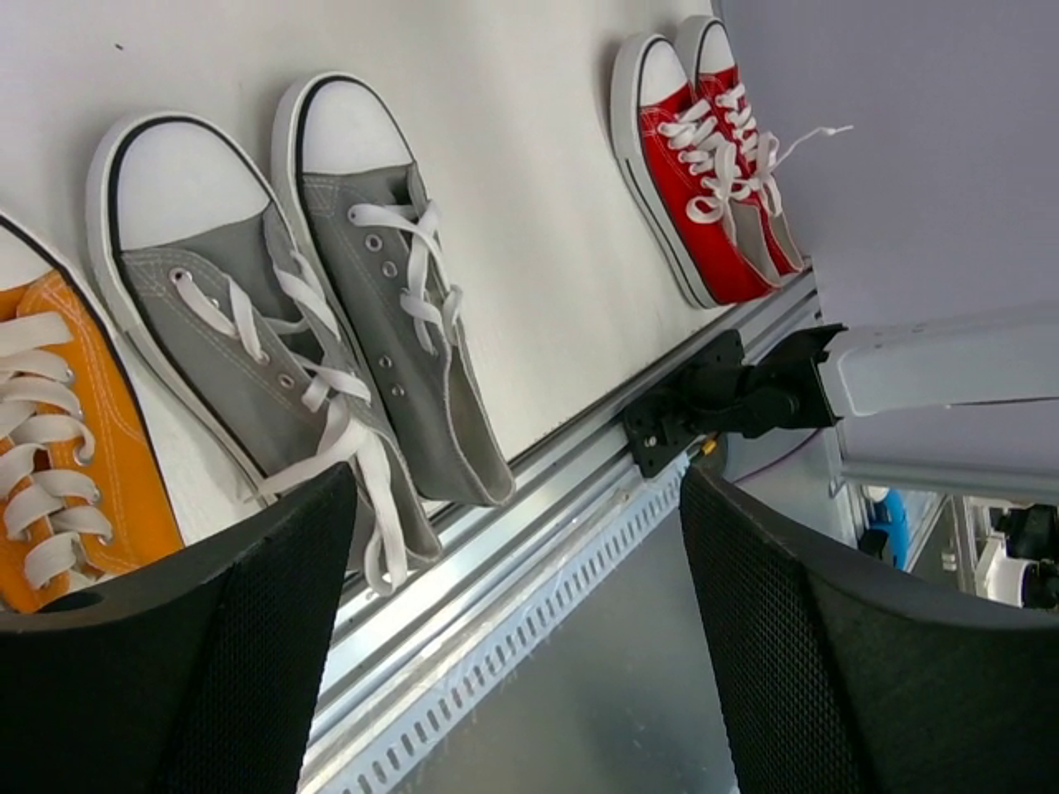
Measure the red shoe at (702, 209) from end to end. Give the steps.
True size ≈ 24.4 cm
Opposite edges: (622, 48), (748, 300)
Size in the image = √((748 − 622)² + (300 − 48)²) = 282 px
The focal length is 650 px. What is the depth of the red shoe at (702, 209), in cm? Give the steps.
Distance = focal length × true size ÷ size in the image = 650 × 24.4 ÷ 282 = 56.2 cm
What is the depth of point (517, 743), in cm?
48.0
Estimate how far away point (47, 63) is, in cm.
28.3
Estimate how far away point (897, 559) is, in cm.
94.8
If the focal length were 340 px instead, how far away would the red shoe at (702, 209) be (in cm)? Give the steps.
Distance = focal length × true size ÷ size in the image = 340 × 24.4 ÷ 282 = 29.4 cm
